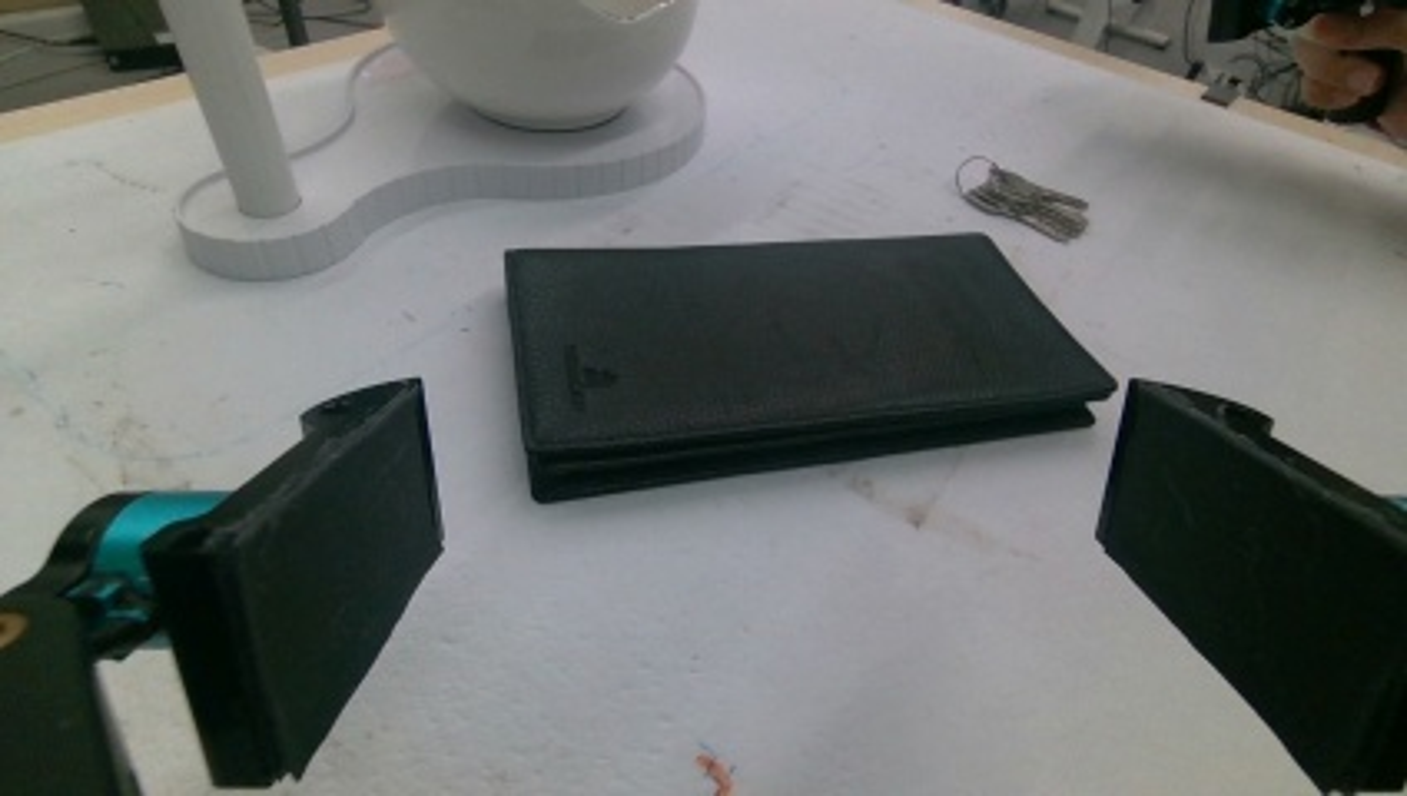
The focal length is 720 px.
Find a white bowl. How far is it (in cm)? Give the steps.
Pixel: (549, 61)
Opposite edges: (416, 64), (671, 64)
Size in pixels = 671 - 416 = 255 px
Actual size: about 10.4 cm
Depth = focal length * actual size / size in pixels = 720 * 10.4 / 255 = 29.4 cm
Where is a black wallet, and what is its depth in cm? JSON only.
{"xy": [721, 359], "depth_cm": 21.7}
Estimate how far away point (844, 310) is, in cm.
24.1
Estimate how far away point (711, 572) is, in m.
0.187
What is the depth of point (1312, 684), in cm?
6.7
